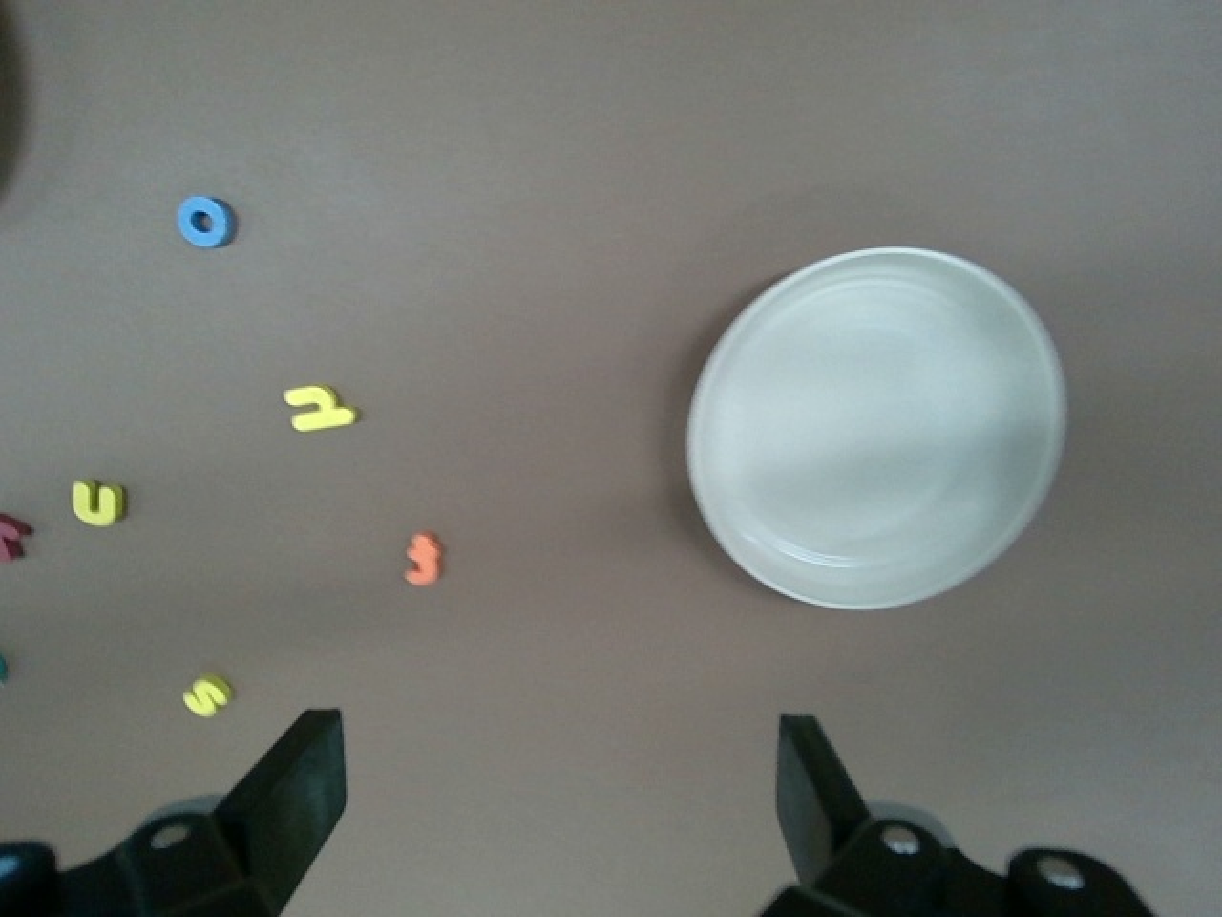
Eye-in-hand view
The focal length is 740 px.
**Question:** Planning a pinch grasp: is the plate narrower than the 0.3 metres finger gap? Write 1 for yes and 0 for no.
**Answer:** 1

